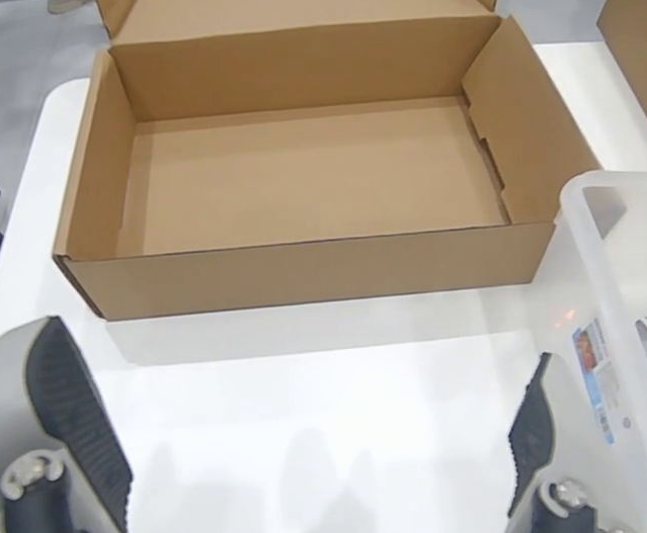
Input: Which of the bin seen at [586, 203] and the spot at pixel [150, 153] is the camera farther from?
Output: spot at pixel [150, 153]
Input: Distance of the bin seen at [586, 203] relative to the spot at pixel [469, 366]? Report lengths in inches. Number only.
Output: 4.3
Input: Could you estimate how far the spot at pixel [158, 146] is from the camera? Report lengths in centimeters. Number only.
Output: 40.3
